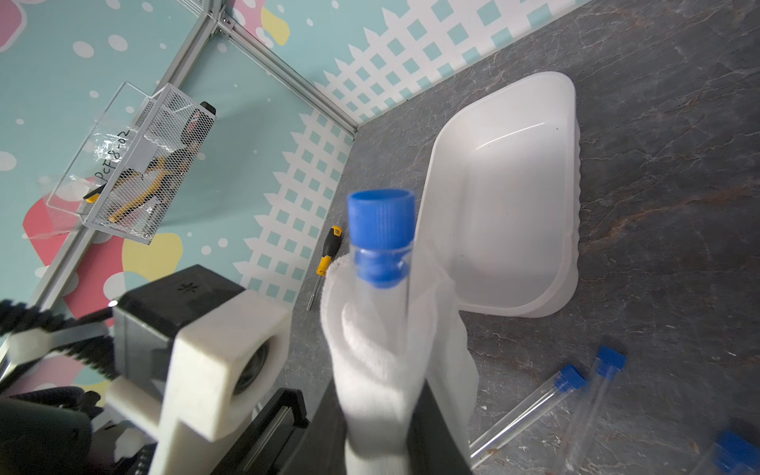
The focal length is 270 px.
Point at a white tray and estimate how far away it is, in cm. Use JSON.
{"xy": [497, 223], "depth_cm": 32.7}
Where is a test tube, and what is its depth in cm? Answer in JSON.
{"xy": [566, 381], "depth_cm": 21.7}
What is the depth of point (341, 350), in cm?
7.1
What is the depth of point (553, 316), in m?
0.250
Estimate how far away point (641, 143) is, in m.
0.250
